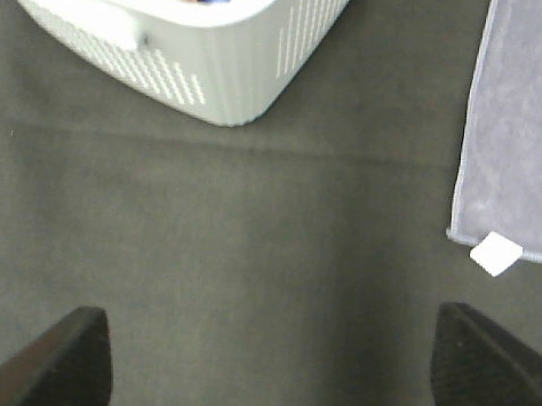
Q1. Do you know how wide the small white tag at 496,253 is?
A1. 3.0 centimetres

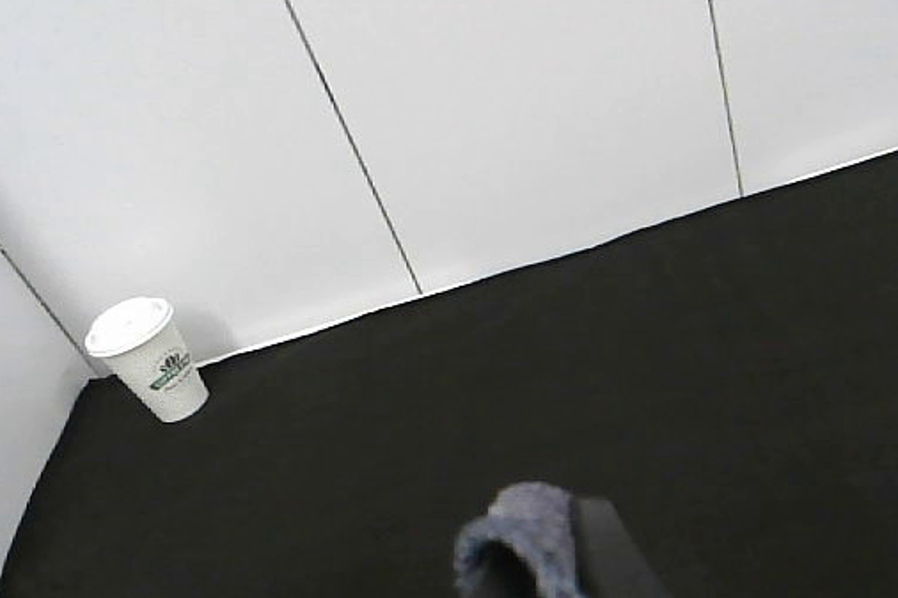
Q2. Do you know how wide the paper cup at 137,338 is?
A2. 7.6 centimetres

